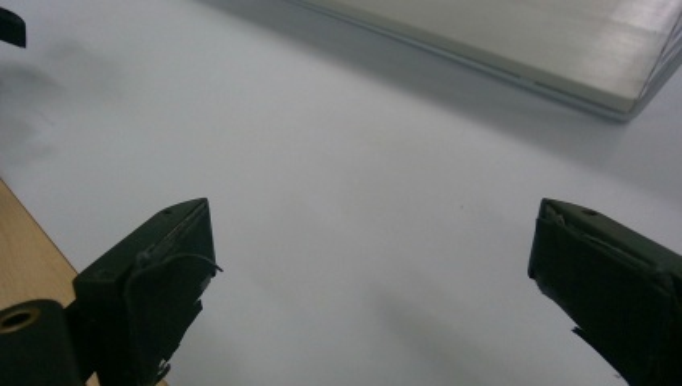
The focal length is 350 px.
Measured from the camera, point <529, 158> is 8 inches away.
Point <507, 369> lies at roughly 6 inches from the camera.
Comparing how far point <338, 254> and point <134, 259> are from the camera, the nearer is point <134, 259>.
The segment joining point <594, 293> and point <134, 259> has a length of 4 inches.
Comparing point <594, 293> and point <452, 86>, the more distant object is point <452, 86>.
The actual distance between point <507, 369> and point <105, 335> is close to 6 inches.
